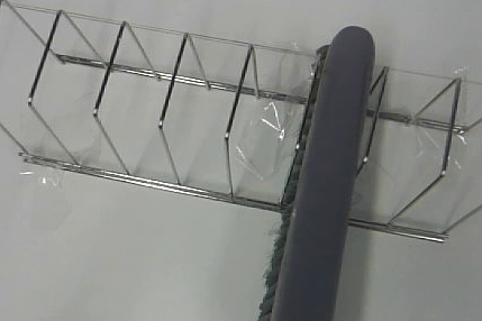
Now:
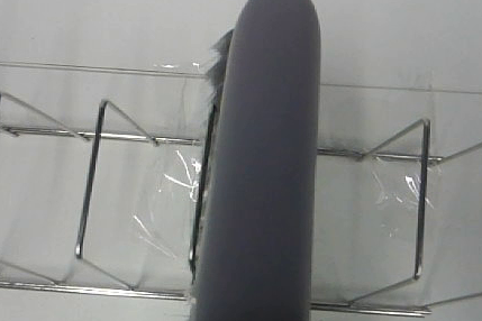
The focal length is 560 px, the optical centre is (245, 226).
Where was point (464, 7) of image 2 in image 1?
out of view
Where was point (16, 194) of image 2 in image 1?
[154, 121]
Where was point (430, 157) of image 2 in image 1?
[458, 124]
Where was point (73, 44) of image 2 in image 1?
[206, 19]
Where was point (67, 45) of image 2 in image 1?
[202, 20]
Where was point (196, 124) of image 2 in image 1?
[288, 87]
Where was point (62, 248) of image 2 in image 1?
[184, 162]
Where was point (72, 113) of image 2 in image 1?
[200, 68]
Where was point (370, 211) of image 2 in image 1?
[410, 162]
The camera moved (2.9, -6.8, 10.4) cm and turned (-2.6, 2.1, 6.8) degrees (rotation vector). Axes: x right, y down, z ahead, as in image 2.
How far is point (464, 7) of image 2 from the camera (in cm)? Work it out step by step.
In image 1: out of view, so can't triangulate
Depth ≈ 30.5 cm
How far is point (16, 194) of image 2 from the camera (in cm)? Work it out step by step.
In image 1: (154, 121)
Lens distortion: small
With the camera's turn undone = (154, 121) rotated by (2.6, -2.1, -6.8) degrees = (118, 107)
Shift in x = 118 - 16 = 102 px
Pixels from centre = 118 - 245 = -127 px
Depth = (focal length · move right - pixels from centre · move ahead) / shift = (560 · 2.9 - (-127) · 10.4) / 102 = (1624 - (-1320.8)) / 102 = 2944.8 / 102 = 28.9 cm
